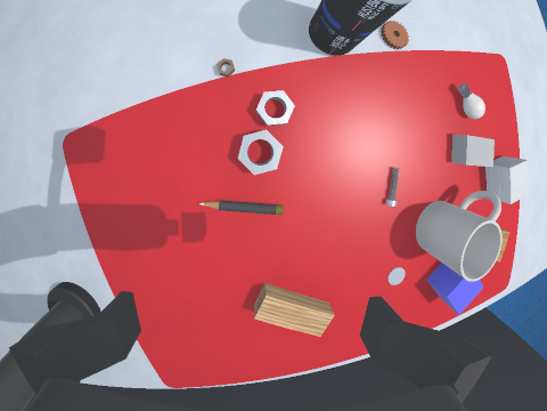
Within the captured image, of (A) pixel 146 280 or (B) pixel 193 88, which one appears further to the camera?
(A) pixel 146 280

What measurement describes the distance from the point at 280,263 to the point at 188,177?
138 mm

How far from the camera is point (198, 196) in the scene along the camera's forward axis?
27.5 centimetres

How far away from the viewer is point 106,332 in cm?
8.0

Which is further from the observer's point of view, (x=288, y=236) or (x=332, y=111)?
(x=288, y=236)

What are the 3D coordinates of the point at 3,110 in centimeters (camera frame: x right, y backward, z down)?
(-36.9, -22.2, -13.4)

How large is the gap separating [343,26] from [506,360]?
31.33 inches

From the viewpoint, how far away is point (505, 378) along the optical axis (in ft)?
1.249

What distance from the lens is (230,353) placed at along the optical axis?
0.327 m

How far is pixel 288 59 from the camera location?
250 mm

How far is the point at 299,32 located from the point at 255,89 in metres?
0.080

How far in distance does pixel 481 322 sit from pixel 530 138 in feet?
1.865

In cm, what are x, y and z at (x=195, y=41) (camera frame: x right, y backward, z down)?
(-7.8, -23.7, -17.1)

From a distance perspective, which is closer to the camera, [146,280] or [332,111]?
[332,111]

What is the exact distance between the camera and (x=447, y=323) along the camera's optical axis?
35.5 cm

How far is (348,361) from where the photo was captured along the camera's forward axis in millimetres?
350

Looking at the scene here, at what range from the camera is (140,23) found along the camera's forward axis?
0.224 m
